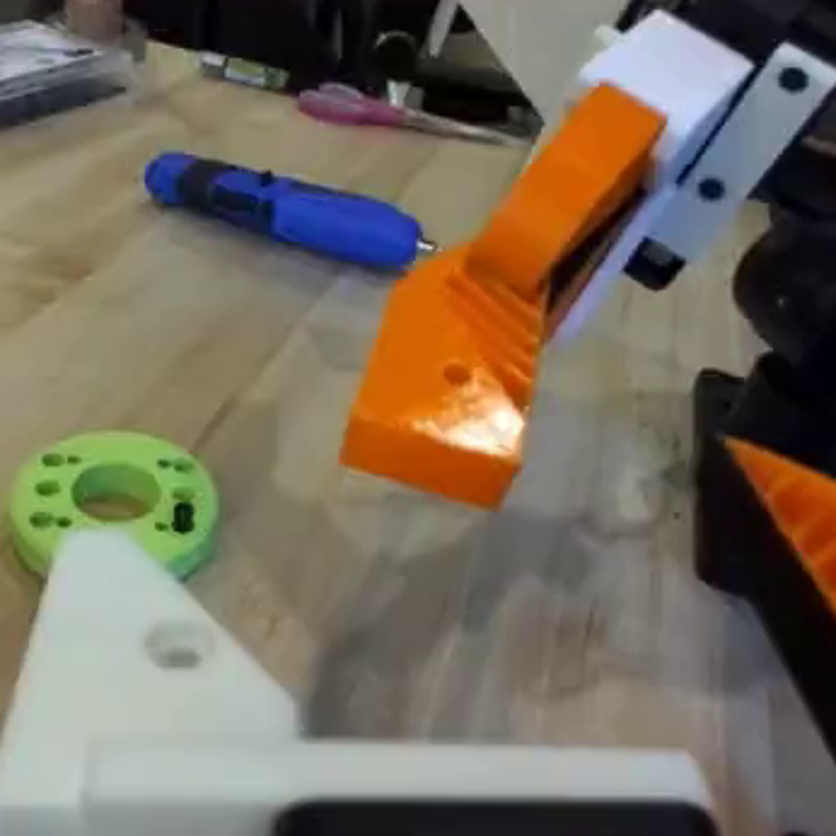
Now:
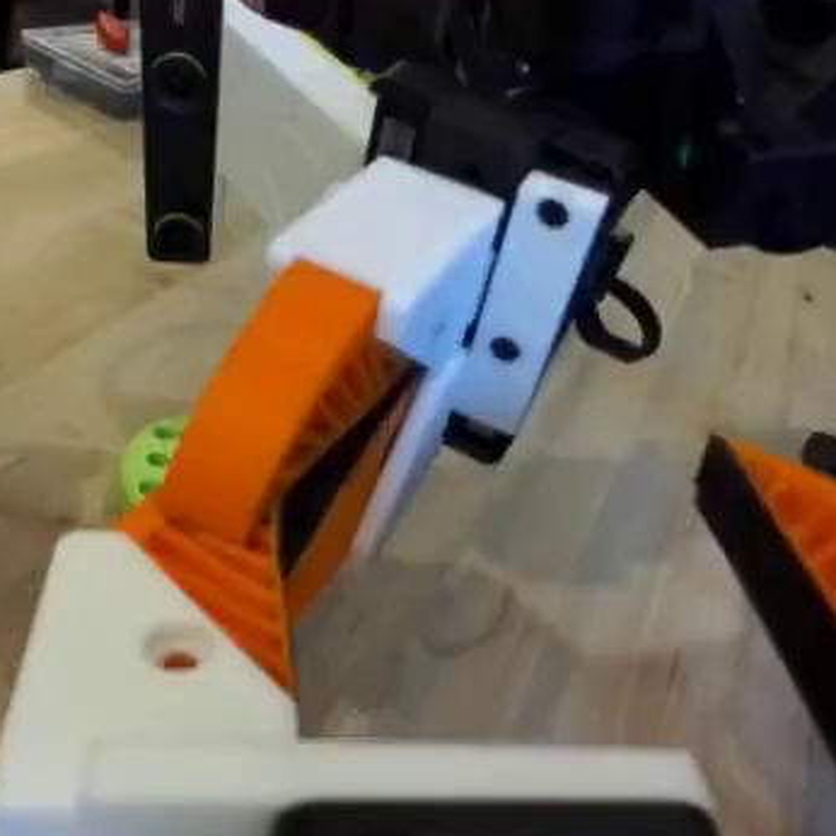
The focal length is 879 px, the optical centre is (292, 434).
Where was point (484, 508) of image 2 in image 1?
[392, 488]
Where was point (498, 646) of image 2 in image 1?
[417, 629]
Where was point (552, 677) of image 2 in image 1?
[473, 653]
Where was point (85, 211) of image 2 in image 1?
out of view
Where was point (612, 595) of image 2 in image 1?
[525, 560]
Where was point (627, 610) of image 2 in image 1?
[540, 573]
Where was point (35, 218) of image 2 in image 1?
out of view
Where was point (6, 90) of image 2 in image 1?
out of view
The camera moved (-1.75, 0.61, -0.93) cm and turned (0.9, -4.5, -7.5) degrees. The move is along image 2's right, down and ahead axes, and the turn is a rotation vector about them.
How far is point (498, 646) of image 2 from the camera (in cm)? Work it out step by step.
Same point in image 1: (417, 629)
Lens distortion: small
Corrected for the turn = (417, 629) rotated by (-0.9, 4.5, 7.5) degrees = (461, 666)
Shift in x = 461 - 498 = -37 px
Pixels from centre = 461 - 292 = 169 px
Depth = (focal length × move right - pixels from centre × move ahead) / shift = (879 × (-1.75) - 169 × (-0.93)) / (-37) = (-1538.25 - (-157.17)) / (-37) = -1381.08 / (-37) = 37.3 cm
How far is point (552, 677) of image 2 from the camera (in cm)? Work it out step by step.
Same point in image 1: (473, 653)
Lens distortion: small
Corrected for the turn = (473, 653) rotated by (-0.9, 4.5, 7.5) degrees = (515, 699)
Shift in x = 515 - 552 = -37 px
Pixels from centre = 515 - 292 = 223 px
Depth = (focal length × move right - pixels from centre × move ahead) / shift = (879 × (-1.75) - 223 × (-0.93)) / (-37) = (-1538.25 - (-207.39)) / (-37) = -1330.86 / (-37) = 36.0 cm
